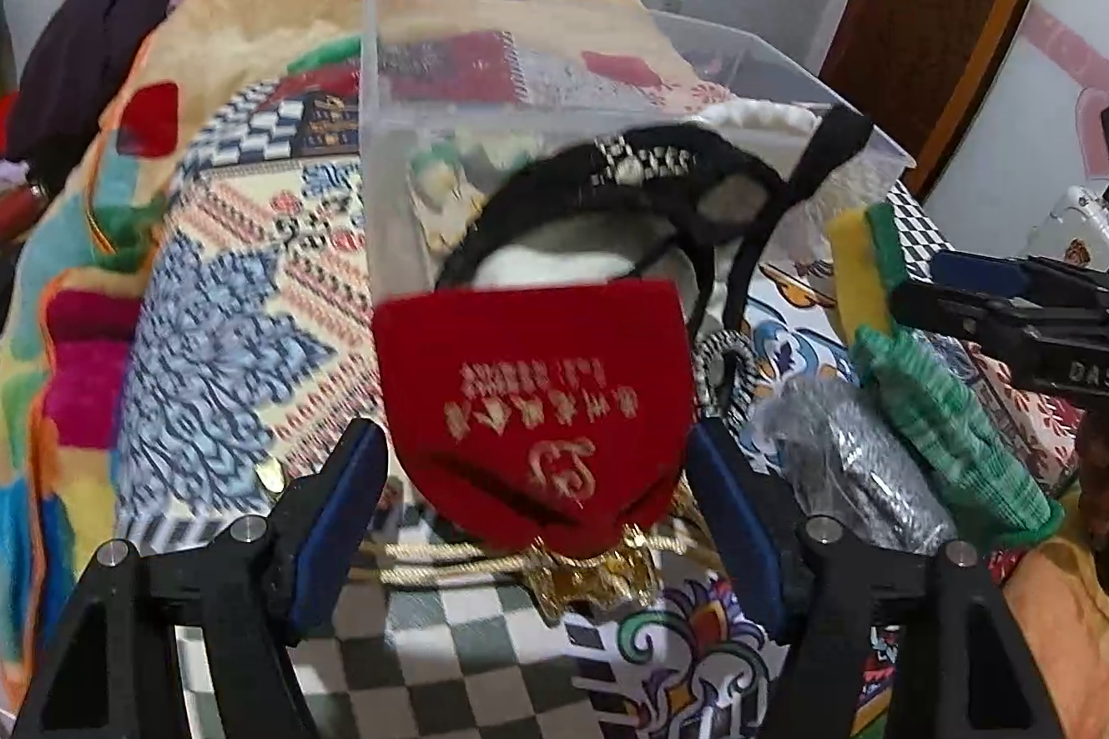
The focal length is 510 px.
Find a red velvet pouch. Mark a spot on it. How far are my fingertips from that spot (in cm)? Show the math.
Where the fingertips would meet: at (537, 427), depth: about 13.1 cm
Red velvet pouch: at (537, 397), depth: about 11.0 cm
Ahead = object depth - fingertip depth = 11.0 - 13.1 = -2.1 cm
Right of the fingertips: about 0.0 cm
Down from the fingertips: about -1.2 cm
Straight-line distance = sqrt(ahead^2 + right^2 + down^2) = sqrt((-2.1)^2 + 0.0^2 + (-1.2)^2) = 2.4 cm
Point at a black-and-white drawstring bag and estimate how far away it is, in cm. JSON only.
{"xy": [637, 190], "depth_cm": 13.6}
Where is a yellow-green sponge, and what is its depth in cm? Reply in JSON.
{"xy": [862, 273], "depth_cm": 19.2}
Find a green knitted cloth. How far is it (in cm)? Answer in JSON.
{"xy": [945, 432], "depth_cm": 11.8}
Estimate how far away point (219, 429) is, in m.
0.132
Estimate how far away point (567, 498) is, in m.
0.103
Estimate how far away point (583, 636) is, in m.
0.113
